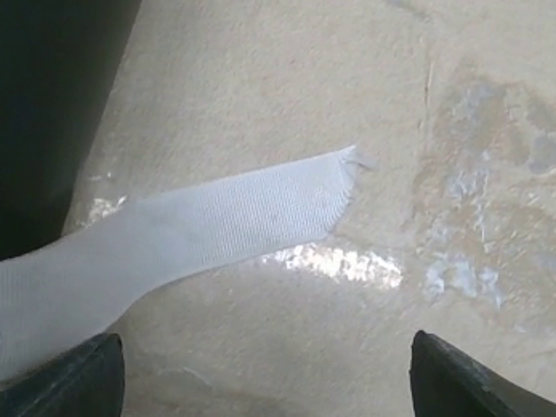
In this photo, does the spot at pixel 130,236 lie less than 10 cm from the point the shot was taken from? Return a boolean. false
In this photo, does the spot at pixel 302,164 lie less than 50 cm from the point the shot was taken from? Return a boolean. true
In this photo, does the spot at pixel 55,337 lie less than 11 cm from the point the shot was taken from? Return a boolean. false
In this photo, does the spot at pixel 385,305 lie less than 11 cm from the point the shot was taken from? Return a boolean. false
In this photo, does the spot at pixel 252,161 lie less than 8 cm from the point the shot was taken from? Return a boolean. false
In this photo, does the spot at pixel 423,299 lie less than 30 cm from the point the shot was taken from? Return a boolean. true
